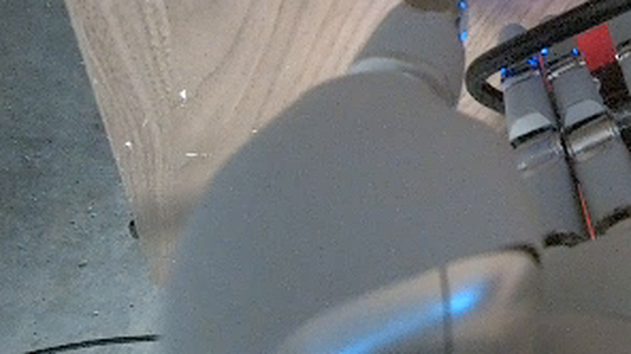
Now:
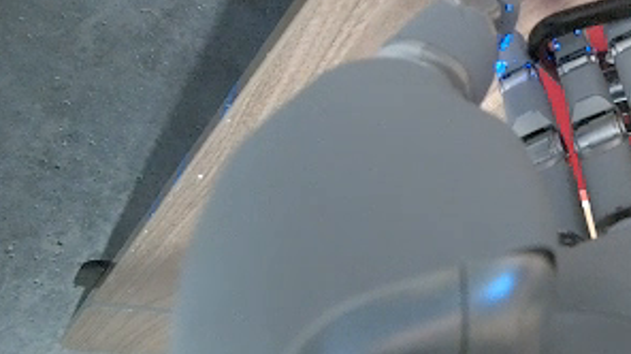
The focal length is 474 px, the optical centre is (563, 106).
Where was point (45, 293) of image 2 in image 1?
[132, 242]
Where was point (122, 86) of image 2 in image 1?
hidden
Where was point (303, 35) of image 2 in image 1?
out of view
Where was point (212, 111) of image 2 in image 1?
hidden
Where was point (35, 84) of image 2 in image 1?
[66, 51]
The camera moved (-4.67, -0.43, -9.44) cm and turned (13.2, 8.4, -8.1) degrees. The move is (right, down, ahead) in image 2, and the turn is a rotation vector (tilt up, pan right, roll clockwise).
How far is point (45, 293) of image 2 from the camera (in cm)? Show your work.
In image 1: (132, 242)
Lens distortion: small, but non-square pixels can throw off triangulation
Estimated depth ≈ 61.8 cm
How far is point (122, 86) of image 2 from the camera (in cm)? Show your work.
In image 1: hidden, so can't triangulate
Estimated depth ≈ 75.9 cm
